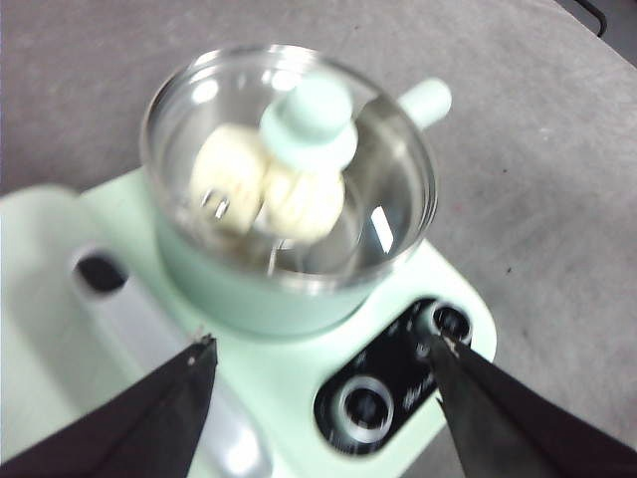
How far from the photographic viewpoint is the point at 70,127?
0.373 meters

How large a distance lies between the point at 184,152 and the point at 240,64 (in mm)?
64

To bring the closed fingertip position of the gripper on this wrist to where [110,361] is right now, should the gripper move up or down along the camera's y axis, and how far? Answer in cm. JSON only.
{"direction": "down", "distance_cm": 3.0}

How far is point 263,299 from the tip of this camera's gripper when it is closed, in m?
0.103

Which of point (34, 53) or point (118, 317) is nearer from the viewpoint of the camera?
point (118, 317)

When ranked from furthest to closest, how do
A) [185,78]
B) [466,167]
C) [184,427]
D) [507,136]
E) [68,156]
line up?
[507,136] > [466,167] > [68,156] > [185,78] > [184,427]

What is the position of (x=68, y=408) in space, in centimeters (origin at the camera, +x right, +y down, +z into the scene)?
(-11.7, 7.7, 20.7)

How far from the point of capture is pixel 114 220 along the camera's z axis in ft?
0.937

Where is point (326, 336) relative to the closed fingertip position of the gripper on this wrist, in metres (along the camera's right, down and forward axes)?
(0.000, 0.032, 0.164)

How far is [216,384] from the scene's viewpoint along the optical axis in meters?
0.193

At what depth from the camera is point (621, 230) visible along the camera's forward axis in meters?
0.496

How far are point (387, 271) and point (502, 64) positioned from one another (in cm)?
47.3

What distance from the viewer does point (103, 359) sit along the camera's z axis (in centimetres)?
22.0

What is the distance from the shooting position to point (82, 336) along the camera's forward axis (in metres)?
0.223

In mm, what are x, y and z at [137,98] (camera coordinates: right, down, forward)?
(-168, -126, 406)

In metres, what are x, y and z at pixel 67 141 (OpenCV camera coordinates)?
(-0.208, -0.079, 0.366)

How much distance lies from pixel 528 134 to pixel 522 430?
52.1 cm

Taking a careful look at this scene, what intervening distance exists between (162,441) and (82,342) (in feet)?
0.517

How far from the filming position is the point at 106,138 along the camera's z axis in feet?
1.237

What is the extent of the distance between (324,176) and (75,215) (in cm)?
14.0

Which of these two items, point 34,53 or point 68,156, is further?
point 34,53

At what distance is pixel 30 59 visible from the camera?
1.297 feet

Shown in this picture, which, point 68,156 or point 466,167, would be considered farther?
point 466,167

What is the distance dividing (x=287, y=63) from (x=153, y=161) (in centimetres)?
10.6

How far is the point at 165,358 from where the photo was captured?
194 mm

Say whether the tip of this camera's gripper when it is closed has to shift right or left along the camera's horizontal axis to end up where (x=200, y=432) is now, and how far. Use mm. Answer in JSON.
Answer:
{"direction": "left", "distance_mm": 32}

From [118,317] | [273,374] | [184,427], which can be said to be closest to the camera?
[184,427]
